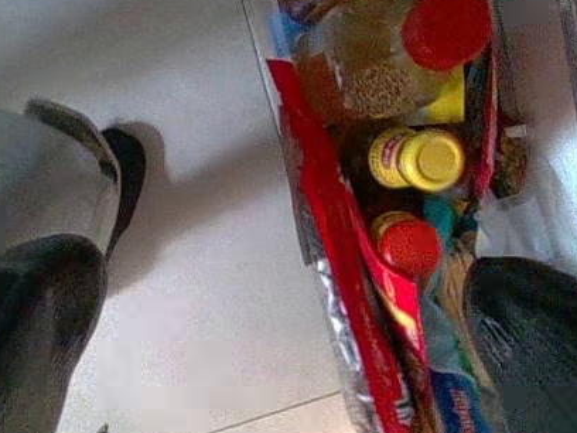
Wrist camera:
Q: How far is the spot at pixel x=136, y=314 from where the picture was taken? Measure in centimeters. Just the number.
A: 64.5
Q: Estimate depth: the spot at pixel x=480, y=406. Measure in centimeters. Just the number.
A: 30.6
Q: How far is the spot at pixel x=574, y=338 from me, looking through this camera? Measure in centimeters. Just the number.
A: 7.4
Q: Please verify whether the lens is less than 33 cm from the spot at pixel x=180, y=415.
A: No.
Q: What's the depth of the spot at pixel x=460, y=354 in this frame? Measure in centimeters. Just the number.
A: 30.9
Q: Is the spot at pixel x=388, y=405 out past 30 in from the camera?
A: No.
